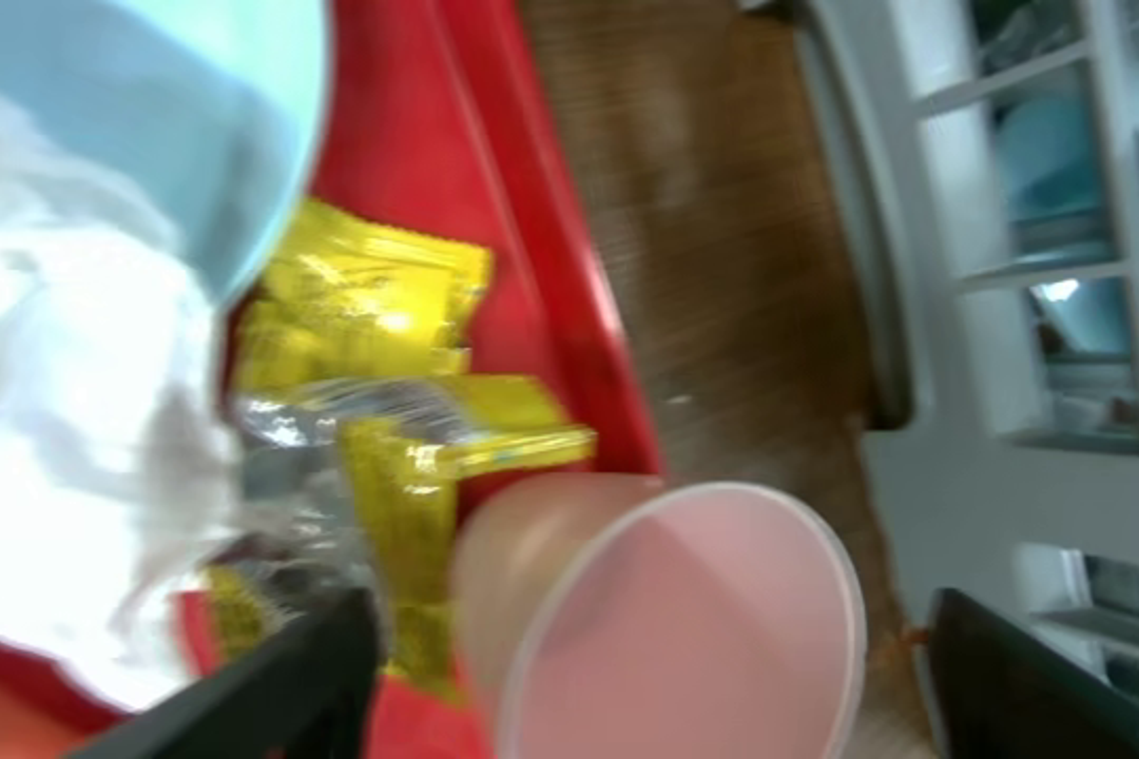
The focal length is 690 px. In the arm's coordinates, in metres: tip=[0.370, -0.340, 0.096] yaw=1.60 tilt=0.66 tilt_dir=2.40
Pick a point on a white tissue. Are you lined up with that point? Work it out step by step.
White tissue: pixel (106, 439)
Spot straight below the gripper: (475, 504)
Gap right in the image ~ -0.072 m
Gap up in the image ~ 0.023 m
Image right, in the arm's axes = (cos(yaw), sin(yaw)) = (cos(1.60), sin(1.60)) = (-0.029, 1.000)
Image up, in the arm's axes = (-sin(yaw), cos(yaw)) = (-1.000, -0.029)
Move = gap right * image right + gap up * image up = -0.072 * (-0.029, 1.000) + 0.023 * (-1.000, -0.029) = (-0.021, -0.073) m
Goal = tip + move = (0.370, -0.340) + (-0.021, -0.073) = (0.349, -0.413) m
Distance to move = sqrt((-0.021)**2 + (-0.073)**2) = 0.076 m
Lined up (within 0.02 m)? 0.076 >= 0.02, so no
